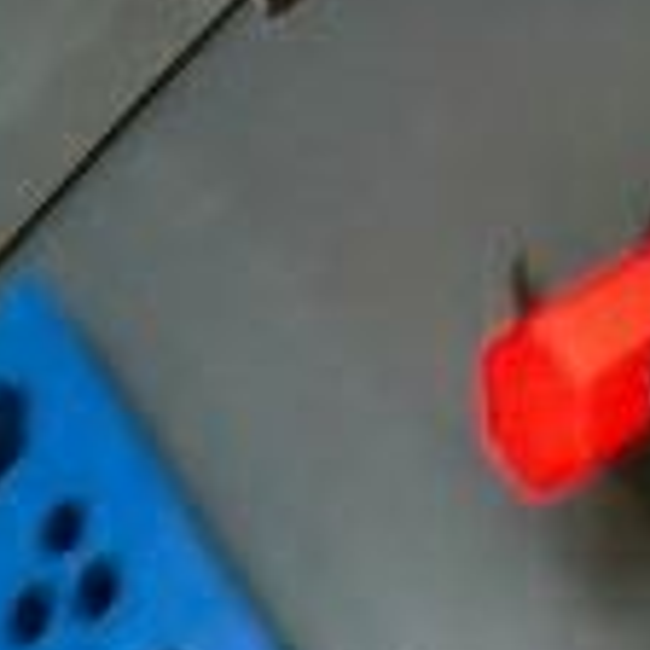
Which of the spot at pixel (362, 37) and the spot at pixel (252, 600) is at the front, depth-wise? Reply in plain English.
The spot at pixel (252, 600) is closer.

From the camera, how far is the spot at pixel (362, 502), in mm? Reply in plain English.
380 millimeters from the camera.

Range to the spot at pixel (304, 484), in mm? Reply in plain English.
391 millimeters or so.

